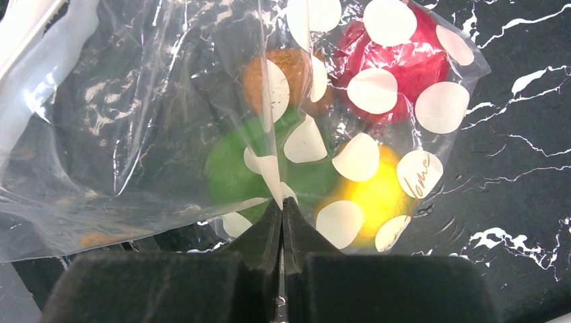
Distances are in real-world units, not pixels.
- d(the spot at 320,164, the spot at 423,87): 7 centimeters
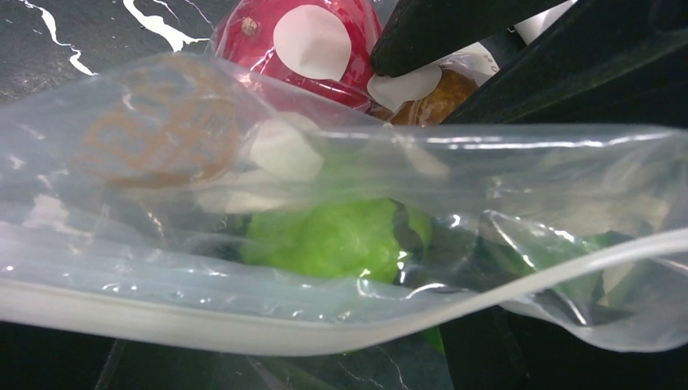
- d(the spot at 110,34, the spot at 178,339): 15 centimeters
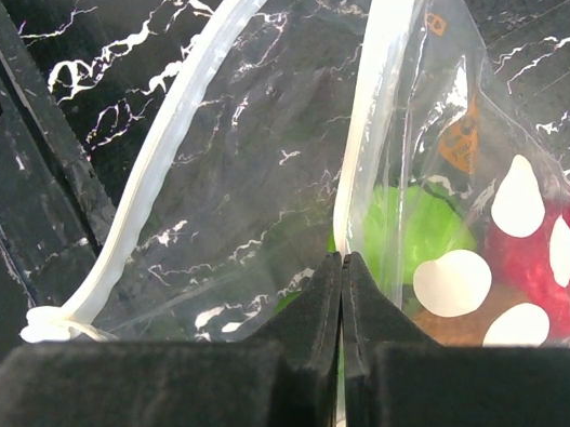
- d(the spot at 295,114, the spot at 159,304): 17 centimeters
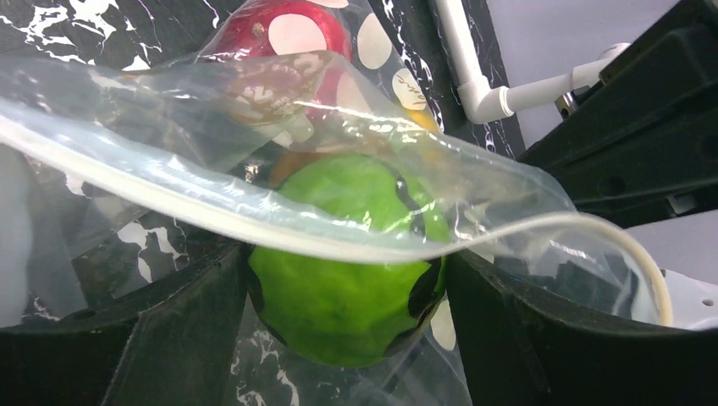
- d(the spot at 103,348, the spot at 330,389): 22 centimeters
